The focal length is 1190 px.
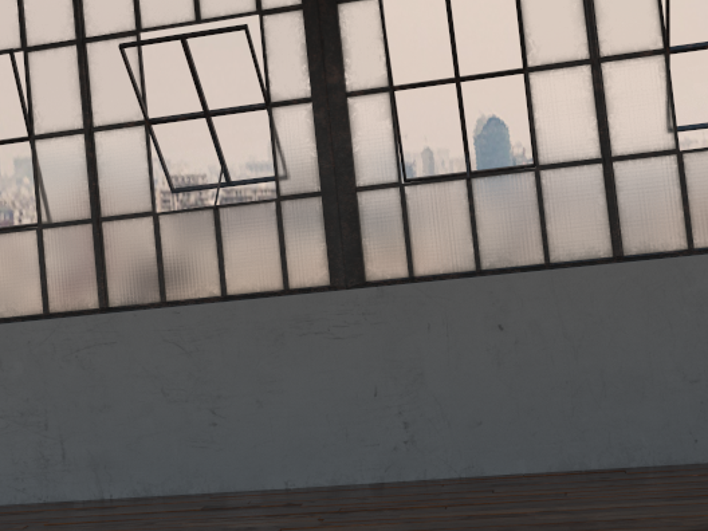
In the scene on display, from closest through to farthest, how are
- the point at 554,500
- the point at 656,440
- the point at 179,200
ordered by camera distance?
the point at 554,500, the point at 656,440, the point at 179,200

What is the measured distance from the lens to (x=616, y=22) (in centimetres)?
544

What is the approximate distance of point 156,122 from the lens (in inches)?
226

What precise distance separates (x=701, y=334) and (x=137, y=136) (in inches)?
108

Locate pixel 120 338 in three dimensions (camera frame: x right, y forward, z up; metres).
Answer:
(-1.13, 5.66, -0.35)

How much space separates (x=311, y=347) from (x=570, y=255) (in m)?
1.24

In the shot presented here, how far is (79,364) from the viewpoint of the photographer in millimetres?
5690

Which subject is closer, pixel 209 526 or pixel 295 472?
pixel 209 526

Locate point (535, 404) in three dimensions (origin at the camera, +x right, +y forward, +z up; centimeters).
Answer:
(80, 538, -61)

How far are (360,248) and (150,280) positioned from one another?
1.04 meters

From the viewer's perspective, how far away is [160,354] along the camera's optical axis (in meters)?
5.63

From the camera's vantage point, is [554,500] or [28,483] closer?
[554,500]

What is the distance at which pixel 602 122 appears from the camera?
5404mm

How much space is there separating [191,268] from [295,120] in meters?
0.87

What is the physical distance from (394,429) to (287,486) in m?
0.57

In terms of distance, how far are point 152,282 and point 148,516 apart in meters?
1.21

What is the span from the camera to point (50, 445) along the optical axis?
5.70 metres

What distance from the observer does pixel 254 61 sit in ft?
17.9

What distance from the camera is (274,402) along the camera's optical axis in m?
5.55

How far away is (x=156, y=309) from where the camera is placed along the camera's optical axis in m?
5.64

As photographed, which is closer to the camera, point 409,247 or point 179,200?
point 409,247

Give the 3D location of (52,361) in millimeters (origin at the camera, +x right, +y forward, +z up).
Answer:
(-1468, 5710, -470)

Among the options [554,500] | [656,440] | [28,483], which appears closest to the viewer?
[554,500]
